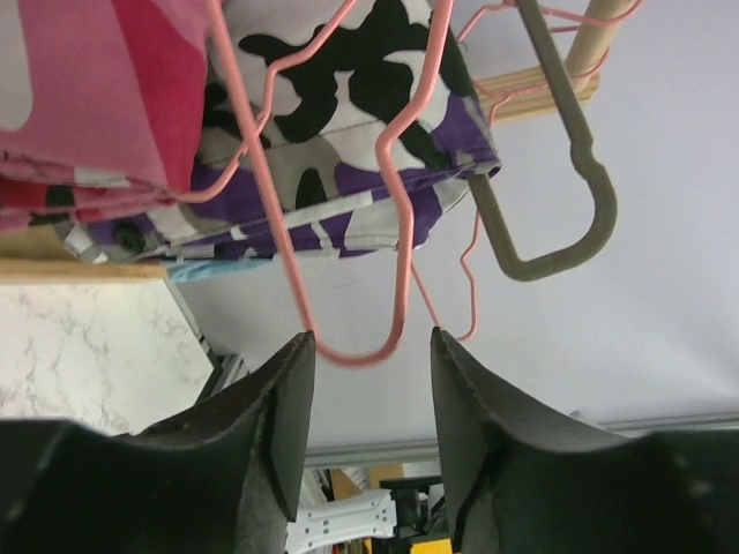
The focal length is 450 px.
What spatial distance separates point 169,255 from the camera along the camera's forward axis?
1.108 ft

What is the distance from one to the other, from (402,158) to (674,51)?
0.431m

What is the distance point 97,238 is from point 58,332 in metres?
0.280

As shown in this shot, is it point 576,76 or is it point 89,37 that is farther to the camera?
point 576,76

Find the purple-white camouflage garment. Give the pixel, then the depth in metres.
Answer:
(346, 150), 0.244 metres

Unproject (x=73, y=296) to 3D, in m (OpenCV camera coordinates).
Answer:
(-0.336, 0.019, 0.497)

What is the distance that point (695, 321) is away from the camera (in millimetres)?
696

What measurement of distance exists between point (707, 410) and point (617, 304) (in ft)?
1.069

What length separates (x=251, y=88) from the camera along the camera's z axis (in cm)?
25.2

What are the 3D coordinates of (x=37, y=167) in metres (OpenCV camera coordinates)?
(-0.157, -0.052, 0.208)

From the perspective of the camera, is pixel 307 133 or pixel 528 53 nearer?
pixel 307 133

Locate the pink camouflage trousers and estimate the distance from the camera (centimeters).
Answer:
(104, 92), 19.7 centimeters

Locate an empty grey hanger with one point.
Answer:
(599, 194)

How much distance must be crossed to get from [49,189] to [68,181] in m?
0.023

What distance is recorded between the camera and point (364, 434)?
919mm

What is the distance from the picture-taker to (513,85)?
1.530 ft

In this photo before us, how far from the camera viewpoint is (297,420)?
0.102 meters

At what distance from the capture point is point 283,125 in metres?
0.246

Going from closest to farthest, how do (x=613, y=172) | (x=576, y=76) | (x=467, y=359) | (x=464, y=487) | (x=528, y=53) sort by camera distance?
(x=464, y=487) → (x=467, y=359) → (x=576, y=76) → (x=528, y=53) → (x=613, y=172)

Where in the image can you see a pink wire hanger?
(277, 231)

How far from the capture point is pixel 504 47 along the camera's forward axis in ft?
1.620
